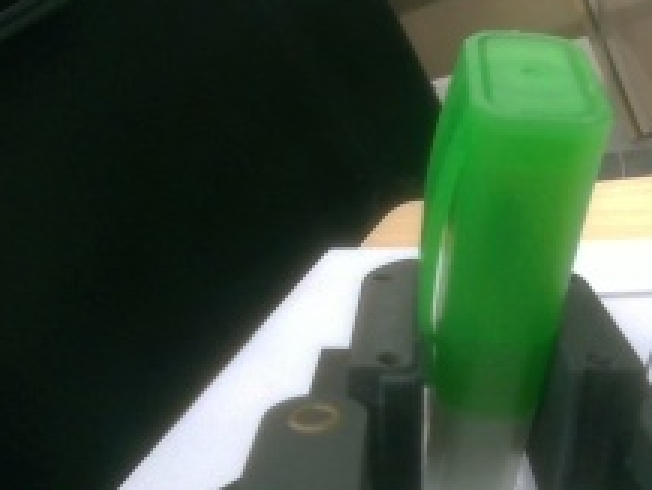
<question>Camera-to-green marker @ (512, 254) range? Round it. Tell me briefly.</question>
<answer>Looks like 7 cm.</answer>
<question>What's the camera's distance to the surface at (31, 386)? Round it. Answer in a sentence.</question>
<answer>The depth is 119 cm.</answer>
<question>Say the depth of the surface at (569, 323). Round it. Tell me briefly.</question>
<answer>8 cm or so.</answer>
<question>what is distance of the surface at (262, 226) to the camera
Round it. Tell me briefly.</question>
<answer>146 cm, roughly.</answer>
